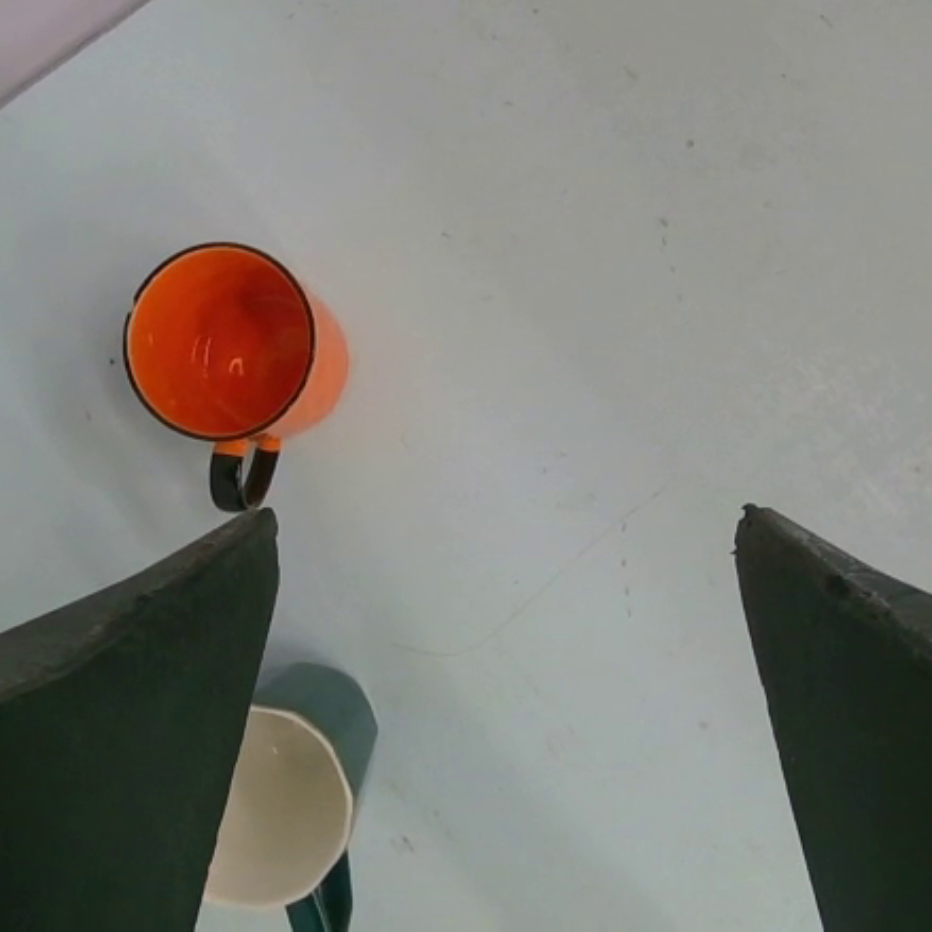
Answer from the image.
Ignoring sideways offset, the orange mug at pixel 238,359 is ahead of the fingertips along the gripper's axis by 23.2 cm.
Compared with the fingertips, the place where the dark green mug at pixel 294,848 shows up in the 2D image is lower.
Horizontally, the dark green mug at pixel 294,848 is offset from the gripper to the left.
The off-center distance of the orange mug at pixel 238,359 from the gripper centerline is 14.7 cm to the left.
